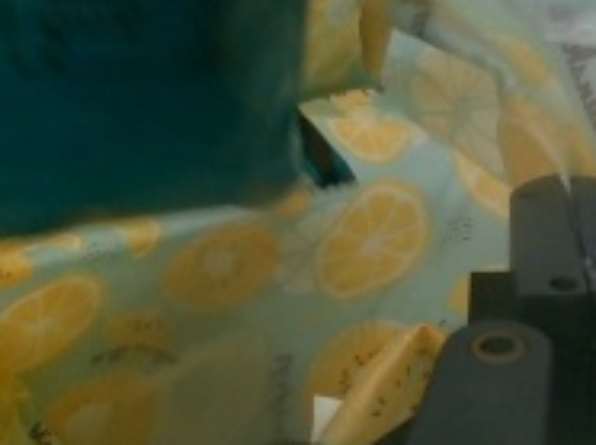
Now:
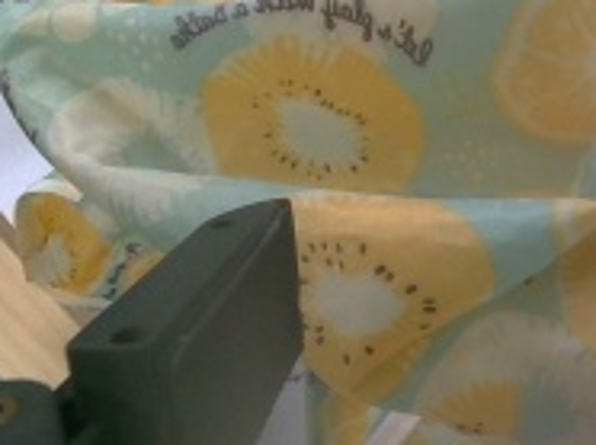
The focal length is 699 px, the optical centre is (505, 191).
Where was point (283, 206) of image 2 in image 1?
on the gripper
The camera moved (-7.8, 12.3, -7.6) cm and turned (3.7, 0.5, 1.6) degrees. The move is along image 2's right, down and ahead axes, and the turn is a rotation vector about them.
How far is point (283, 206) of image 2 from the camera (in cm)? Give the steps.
In image 1: it moves with the camera, so can't triangulate
Depth by eye ≈ 9.6 cm
